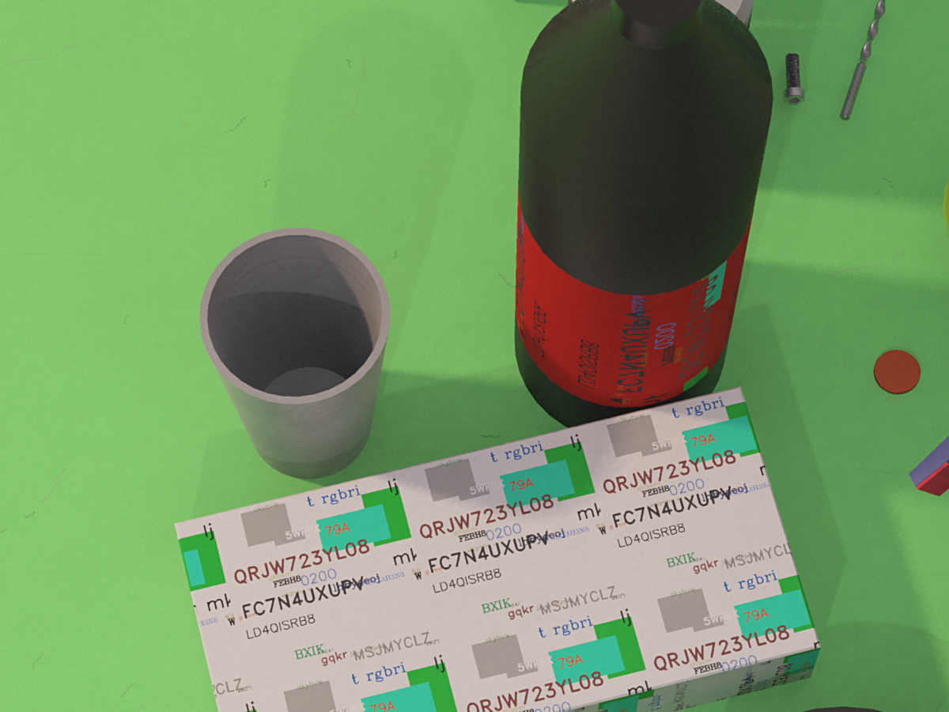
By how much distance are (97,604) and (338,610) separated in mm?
110

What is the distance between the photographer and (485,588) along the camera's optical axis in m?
1.249

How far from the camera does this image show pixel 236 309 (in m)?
1.253

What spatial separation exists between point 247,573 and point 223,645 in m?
0.030

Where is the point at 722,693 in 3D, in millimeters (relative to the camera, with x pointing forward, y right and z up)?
(1268, 98, -133)

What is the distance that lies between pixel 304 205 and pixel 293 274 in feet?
0.353

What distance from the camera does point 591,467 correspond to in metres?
1.267

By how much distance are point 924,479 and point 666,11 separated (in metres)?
0.258

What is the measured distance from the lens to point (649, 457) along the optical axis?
126.9 cm

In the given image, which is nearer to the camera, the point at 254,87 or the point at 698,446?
the point at 698,446

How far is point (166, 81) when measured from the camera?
137.9 centimetres

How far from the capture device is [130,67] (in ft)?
4.533

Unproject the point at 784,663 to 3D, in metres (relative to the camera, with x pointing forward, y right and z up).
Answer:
(1.249, 0.120, -0.119)

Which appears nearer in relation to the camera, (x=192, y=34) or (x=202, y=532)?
(x=202, y=532)

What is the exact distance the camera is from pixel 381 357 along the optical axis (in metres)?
1.221

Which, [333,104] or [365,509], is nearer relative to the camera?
[365,509]

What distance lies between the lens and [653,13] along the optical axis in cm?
104.1
